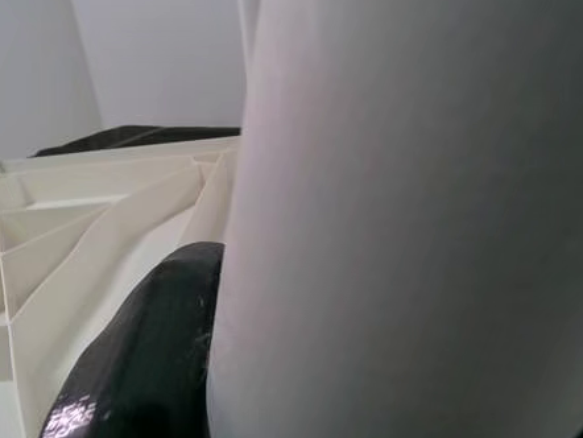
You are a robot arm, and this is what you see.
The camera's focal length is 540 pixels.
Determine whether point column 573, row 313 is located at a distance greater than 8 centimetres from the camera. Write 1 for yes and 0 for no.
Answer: 0
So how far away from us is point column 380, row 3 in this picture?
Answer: About 4.6 centimetres
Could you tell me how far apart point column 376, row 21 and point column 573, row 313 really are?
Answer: About 3.4 centimetres
